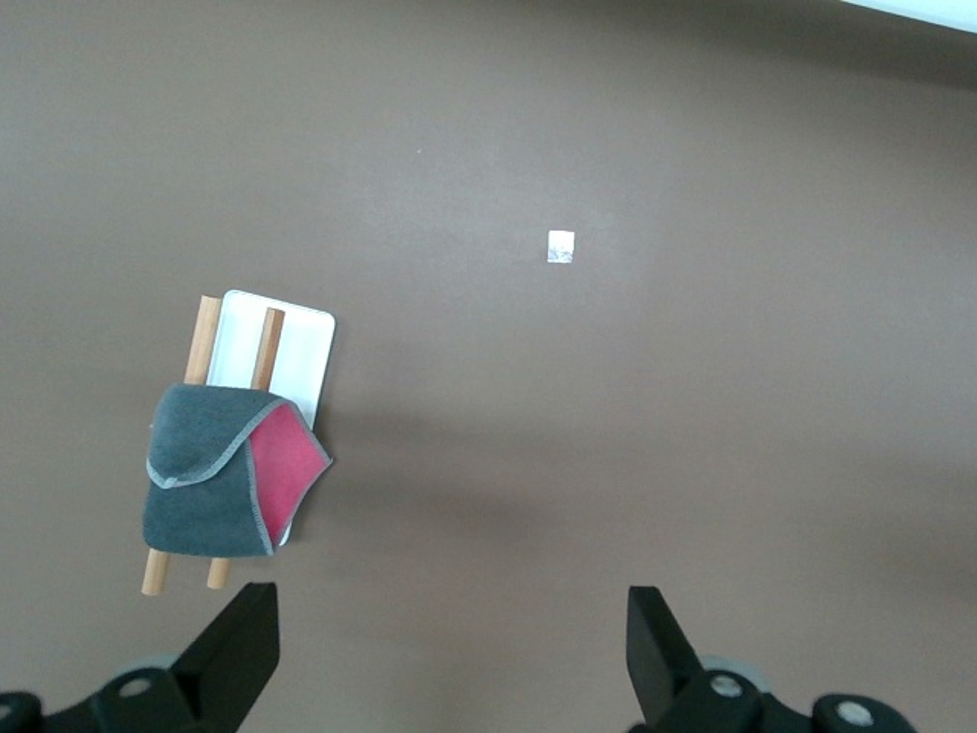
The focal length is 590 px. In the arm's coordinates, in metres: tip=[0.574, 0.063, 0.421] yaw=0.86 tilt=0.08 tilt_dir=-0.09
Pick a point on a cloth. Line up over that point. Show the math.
Cloth: pixel (216, 474)
Where the gripper would land: (463, 371)
Gap right in the picture ≈ -0.190 m
Gap up in the picture ≈ -0.053 m
Picture right, in the arm's axes = (cos(yaw), sin(yaw)) = (cos(0.86), sin(0.86)) = (0.652, 0.758)
Picture up, in the arm's axes = (-sin(yaw), cos(yaw)) = (-0.758, 0.652)
Move = gap right * picture right + gap up * picture up = -0.190 * (0.652, 0.758) + (-0.053) * (-0.758, 0.652) = (-0.084, -0.179) m
New position = tip + move = (0.574, 0.063) + (-0.084, -0.179) = (0.490, -0.116) m
Distance to move = sqrt((-0.084)^2 + (-0.179)^2) = 0.198 m
Lined up already (within 0.02 m)? 0.198 >= 0.02, so no
